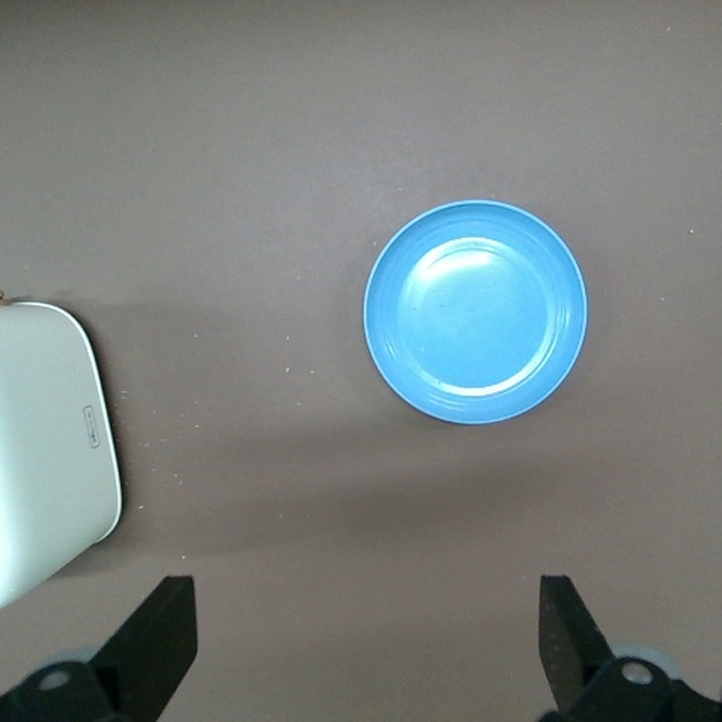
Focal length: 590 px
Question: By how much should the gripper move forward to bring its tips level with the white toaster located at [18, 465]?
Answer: To be level with the white toaster located at [18, 465], the gripper must still advance 24.7 centimeters.

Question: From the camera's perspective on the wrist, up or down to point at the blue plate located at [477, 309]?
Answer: In my own camera frame, to point at the blue plate located at [477, 309] I have to go up.

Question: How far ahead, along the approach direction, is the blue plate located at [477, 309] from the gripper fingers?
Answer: Ignoring sideways offset, the blue plate located at [477, 309] is ahead of the fingertips along the gripper's pointing direction by 37.8 centimeters.

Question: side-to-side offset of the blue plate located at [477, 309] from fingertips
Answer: Seen from the wrist camera, the blue plate located at [477, 309] is offset from the fingertips by 7.4 centimeters right.

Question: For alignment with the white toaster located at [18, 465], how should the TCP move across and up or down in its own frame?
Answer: The alignment correction needed for the white toaster located at [18, 465] in the gripper's frame is 26.7 centimeters left and 3.0 centimeters down.

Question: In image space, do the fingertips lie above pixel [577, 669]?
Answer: Yes.

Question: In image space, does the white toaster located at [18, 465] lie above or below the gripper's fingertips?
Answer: The white toaster located at [18, 465] appears above the gripper's fingertips in the image.

